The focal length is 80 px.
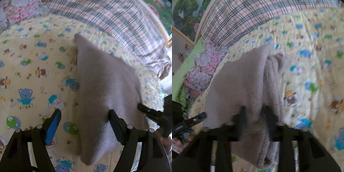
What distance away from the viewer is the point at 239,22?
0.37m

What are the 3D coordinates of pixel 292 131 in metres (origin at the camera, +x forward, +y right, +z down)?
(0.066, 0.035, 0.045)

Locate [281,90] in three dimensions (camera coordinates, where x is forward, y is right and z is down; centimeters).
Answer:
(16.3, 4.9, 0.8)

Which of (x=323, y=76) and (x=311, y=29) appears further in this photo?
(x=311, y=29)

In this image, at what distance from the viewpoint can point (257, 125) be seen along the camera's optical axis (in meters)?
0.10

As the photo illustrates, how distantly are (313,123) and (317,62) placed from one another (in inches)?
5.22

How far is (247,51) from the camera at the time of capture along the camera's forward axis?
343mm

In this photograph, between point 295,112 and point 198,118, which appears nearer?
point 295,112

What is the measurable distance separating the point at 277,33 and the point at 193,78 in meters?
0.65

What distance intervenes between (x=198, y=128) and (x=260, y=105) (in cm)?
46.3

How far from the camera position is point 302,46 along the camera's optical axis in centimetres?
18.4

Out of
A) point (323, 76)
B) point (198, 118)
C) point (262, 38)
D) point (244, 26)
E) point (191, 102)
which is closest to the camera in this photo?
point (323, 76)

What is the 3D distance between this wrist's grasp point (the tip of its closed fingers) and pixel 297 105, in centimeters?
7.6

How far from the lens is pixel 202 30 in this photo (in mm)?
470

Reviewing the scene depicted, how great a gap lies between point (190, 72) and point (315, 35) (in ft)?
2.52

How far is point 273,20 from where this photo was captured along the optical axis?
0.969 feet

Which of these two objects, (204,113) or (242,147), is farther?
(204,113)

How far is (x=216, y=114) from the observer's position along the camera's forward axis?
0.556 feet

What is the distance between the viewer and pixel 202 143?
0.141 ft

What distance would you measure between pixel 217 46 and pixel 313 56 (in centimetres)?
72.1

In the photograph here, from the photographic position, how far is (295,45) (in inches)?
7.82

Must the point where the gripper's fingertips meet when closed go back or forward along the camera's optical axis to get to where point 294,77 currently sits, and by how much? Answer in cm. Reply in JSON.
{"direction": "forward", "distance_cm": 3.4}

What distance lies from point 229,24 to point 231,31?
62 millimetres

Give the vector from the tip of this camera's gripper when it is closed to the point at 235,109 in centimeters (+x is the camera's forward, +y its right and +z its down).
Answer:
(0.6, -3.5, 0.3)

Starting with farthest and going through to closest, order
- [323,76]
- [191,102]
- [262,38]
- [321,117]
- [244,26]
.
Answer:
[191,102] > [244,26] > [262,38] > [323,76] > [321,117]

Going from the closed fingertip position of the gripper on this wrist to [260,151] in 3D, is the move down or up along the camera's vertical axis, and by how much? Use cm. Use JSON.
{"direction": "down", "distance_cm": 5.1}

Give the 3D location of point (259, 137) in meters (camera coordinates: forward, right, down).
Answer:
(0.095, 0.003, 0.069)
